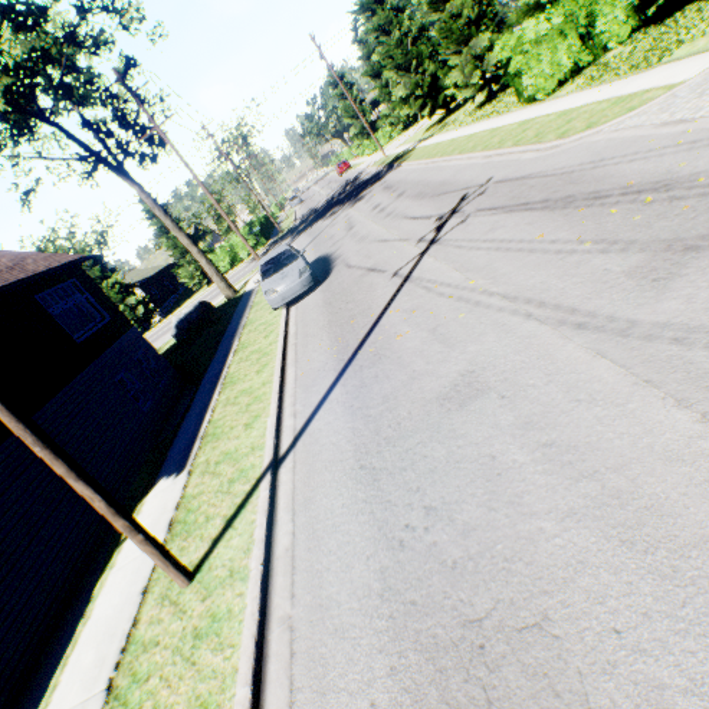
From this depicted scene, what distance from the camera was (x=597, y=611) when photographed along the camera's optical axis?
3.24 metres

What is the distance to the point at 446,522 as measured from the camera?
14.8 ft

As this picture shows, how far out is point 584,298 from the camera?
238 inches

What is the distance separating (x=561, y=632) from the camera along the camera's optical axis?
3271 mm

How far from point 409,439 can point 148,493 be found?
6.25 metres

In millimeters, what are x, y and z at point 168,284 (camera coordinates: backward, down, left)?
(-56361, -9067, 23728)

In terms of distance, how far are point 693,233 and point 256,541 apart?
6529 millimetres

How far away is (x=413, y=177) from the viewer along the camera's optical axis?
22.6m

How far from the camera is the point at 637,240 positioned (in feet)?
20.9

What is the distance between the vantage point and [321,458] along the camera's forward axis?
6755 mm

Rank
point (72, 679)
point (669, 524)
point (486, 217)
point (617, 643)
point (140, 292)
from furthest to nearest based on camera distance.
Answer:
1. point (140, 292)
2. point (486, 217)
3. point (72, 679)
4. point (669, 524)
5. point (617, 643)

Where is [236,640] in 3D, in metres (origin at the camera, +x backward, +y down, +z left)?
(-4.73, 2.83, 1.20)

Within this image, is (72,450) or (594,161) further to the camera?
(72,450)

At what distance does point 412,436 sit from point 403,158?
96.4ft

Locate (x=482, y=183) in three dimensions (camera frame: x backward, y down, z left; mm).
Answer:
(-13701, -5142, -3763)

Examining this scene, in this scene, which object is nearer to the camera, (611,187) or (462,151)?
(611,187)

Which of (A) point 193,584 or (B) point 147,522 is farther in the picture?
(B) point 147,522

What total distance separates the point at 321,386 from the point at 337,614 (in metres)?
4.76

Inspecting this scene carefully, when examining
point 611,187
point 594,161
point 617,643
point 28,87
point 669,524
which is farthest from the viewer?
point 28,87

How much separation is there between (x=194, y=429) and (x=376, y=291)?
5.54 m

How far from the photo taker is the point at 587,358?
5.15m

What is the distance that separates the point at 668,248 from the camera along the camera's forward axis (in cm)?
586

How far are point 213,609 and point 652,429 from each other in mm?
4805
